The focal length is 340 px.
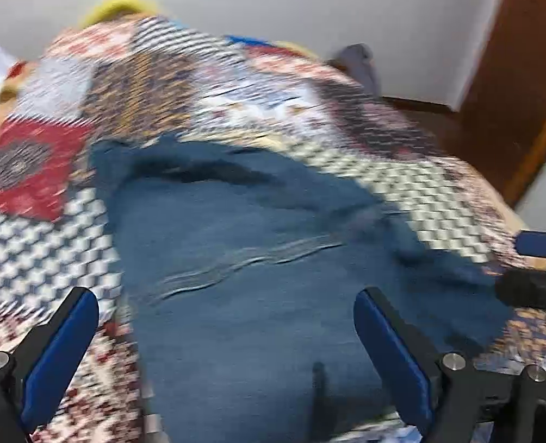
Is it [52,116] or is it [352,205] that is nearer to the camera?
[352,205]

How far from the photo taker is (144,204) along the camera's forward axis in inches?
10.62

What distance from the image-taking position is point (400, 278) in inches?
9.63

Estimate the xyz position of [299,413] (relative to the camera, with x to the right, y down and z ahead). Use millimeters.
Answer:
(18, 110, 168)

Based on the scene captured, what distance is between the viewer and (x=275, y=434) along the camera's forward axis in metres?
0.159

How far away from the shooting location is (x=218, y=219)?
258 millimetres

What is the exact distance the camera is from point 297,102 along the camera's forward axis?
0.485m

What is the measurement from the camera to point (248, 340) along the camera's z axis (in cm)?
19.2

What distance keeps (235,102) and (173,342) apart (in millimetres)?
365

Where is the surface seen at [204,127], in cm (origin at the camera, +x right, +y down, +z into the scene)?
(-8.6, -12.0, 40.7)

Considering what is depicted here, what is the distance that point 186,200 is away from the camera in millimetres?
269

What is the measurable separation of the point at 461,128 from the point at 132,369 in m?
2.474

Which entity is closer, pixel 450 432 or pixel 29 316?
pixel 450 432

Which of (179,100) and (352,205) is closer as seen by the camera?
(352,205)

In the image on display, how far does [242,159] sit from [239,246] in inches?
3.12

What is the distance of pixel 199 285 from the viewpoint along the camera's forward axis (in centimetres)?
21.5

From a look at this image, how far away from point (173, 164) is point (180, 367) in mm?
173
